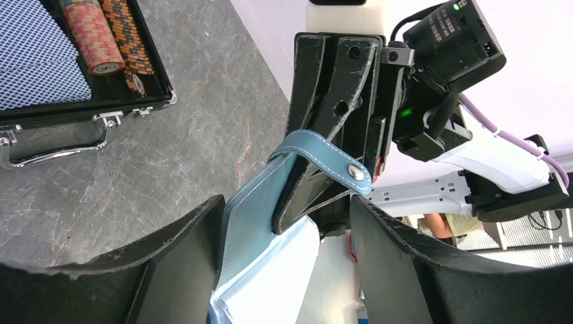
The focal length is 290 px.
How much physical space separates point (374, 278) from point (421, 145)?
21.9cm

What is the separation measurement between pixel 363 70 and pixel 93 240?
1.049 ft

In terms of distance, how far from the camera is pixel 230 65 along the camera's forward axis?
588 mm

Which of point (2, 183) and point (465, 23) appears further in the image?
point (2, 183)

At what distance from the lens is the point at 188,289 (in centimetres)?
9.0

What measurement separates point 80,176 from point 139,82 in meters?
0.140

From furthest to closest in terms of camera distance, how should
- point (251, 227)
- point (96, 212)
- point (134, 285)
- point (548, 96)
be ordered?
point (548, 96) > point (96, 212) > point (251, 227) > point (134, 285)

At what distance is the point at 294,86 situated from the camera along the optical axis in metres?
0.191

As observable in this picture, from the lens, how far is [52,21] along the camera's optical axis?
0.304 metres

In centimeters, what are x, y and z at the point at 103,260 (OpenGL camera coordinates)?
(-4.5, -2.3, -6.9)

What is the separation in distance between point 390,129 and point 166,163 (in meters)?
0.318

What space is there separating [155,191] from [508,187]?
1.571 ft

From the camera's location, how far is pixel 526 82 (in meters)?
0.610

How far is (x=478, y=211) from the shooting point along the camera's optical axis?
45.0cm

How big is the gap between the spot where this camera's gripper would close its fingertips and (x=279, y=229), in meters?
0.024

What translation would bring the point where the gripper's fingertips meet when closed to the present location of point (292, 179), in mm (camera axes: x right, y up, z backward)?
(3, 9, -16)

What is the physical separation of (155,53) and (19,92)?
0.166m

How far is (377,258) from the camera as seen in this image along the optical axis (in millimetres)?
99

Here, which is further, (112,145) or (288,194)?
(112,145)

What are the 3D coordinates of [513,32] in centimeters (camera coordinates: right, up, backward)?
(42.3, 24.9, -55.1)

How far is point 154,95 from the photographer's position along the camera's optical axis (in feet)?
1.277

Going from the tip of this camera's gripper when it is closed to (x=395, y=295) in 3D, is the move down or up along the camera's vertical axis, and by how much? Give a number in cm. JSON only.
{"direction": "down", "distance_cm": 1.9}

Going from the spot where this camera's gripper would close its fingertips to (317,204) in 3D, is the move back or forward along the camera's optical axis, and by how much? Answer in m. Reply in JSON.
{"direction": "forward", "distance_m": 0.039}

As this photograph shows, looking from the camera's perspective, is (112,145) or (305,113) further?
(112,145)

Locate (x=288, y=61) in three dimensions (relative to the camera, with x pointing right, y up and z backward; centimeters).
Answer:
(-0.6, 25.5, -72.8)

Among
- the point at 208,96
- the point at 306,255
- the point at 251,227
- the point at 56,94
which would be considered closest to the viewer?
the point at 251,227

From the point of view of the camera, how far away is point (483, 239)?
3.555 metres
